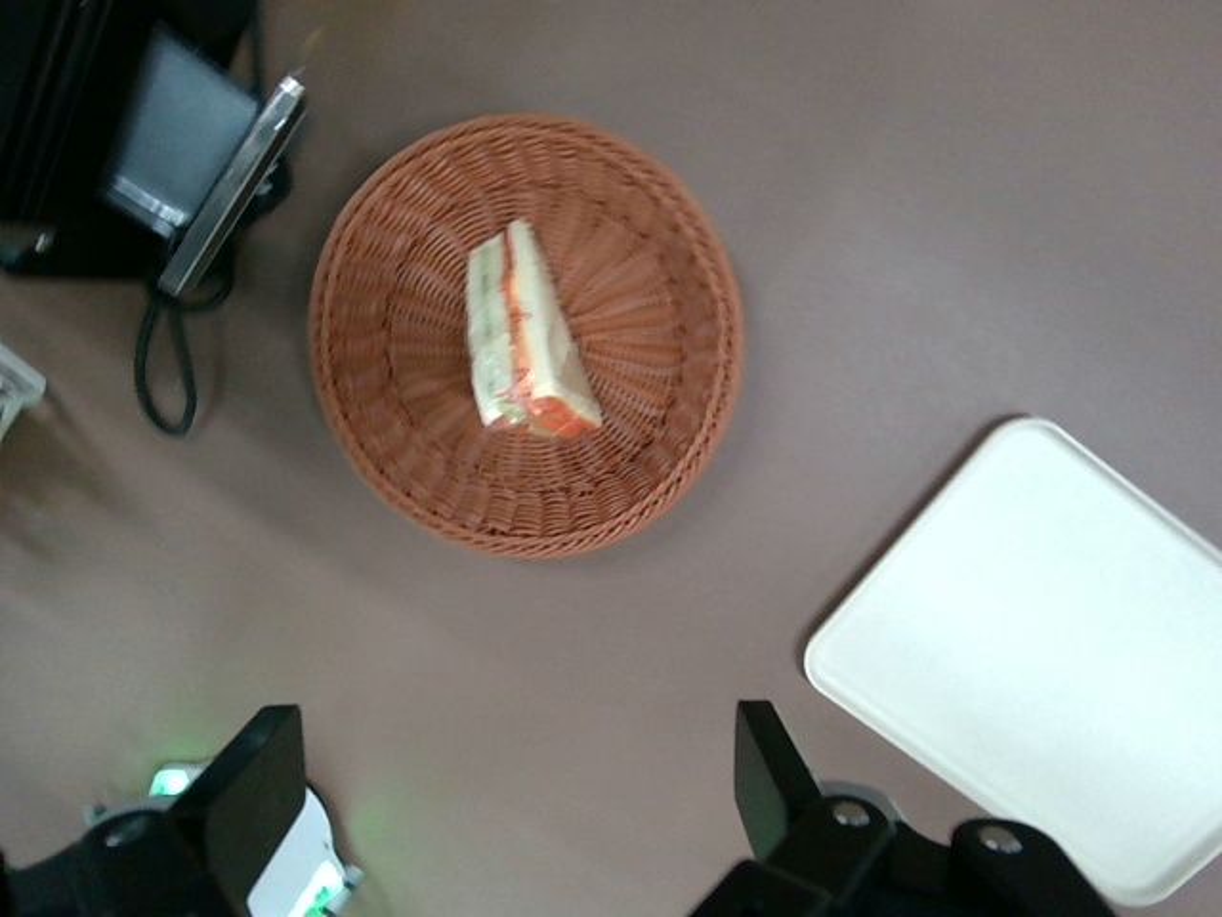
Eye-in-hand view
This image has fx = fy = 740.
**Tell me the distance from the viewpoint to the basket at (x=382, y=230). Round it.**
50 cm

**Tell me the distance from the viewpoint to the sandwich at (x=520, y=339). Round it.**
45 cm

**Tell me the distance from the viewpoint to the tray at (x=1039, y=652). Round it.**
58 cm

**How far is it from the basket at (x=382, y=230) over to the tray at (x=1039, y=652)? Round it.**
58 cm

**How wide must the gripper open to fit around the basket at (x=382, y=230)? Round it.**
29 cm

